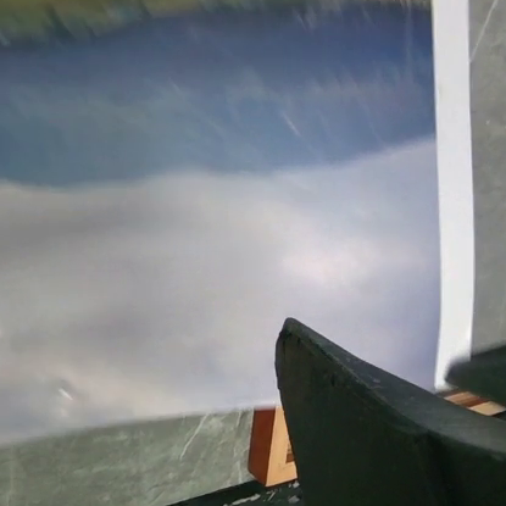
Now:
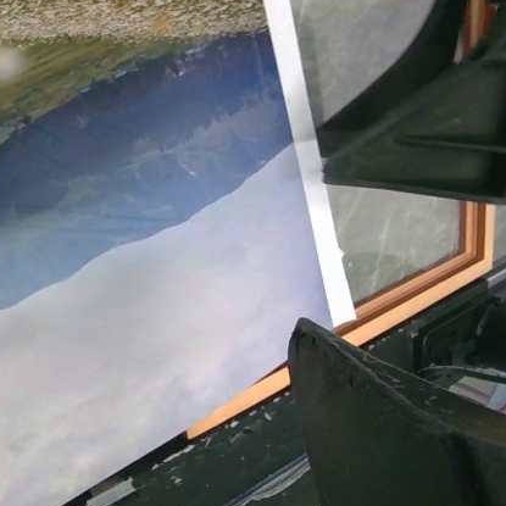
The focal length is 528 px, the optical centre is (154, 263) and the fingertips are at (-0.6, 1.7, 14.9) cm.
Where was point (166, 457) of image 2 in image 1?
[235, 500]
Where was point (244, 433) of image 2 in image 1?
[301, 496]
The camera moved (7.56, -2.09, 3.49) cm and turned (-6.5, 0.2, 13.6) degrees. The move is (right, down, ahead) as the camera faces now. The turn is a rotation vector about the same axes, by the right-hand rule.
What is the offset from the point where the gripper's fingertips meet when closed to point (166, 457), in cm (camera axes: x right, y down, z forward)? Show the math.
In image 1: (235, 500)
Lens distortion: small
Without the rotation = (235, 500) rotated by (6.5, -0.2, -13.6) degrees = (274, 408)
Disparity in x = 274 − 166 = 108 px
Pixels from centre = 274 − 154 = 120 px
Depth = (focal length × move right − pixels from centre × move ahead) / disparity = (528 × 7.56 − 120 × 3.49) / 108 = (3991.68 − 418.8) / 108 = 3572.88 / 108 = 33.1 cm
Right of the camera = (x − centre x) × depth / focal length = (166 − 154) × 33.1 / 528 = 0.8 cm
Down from the camera = (y − centre y) × depth / focal length = (457 − 263) × 33.1 / 528 = 12.2 cm
Offset = (right, down, depth) − fingertips = (0.8, 12.2, 33.1) − (-0.6, 1.7, 14.9) = (1.4, 10.5, 18.2) cm
Would the fingertips close on that exact spot? no
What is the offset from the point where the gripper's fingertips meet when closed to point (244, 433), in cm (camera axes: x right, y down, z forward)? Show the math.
In image 1: (301, 496)
Lens distortion: small
Without the rotation = (301, 496) rotated by (6.5, -0.2, -13.6) degrees = (335, 389)
Disparity in x = 335 − 244 = 91 px
Pixels from centre = 335 − 154 = 181 px
Depth = (focal length × move right − pixels from centre × move ahead) / disparity = (528 × 7.56 − 181 × 3.49) / 91 = (3991.68 − 631.69) / 91 = 3359.99 / 91 = 36.9 cm
Right of the camera = (x − centre x) × depth / focal length = (244 − 154) × 36.9 / 528 = 6.3 cm
Down from the camera = (y − centre y) × depth / focal length = (433 − 263) × 36.9 / 528 = 11.9 cm
Offset = (right, down, depth) − fingertips = (6.3, 11.9, 36.9) − (-0.6, 1.7, 14.9) = (6.9, 10.2, 22.0) cm
Would the fingertips close on that exact spot? no
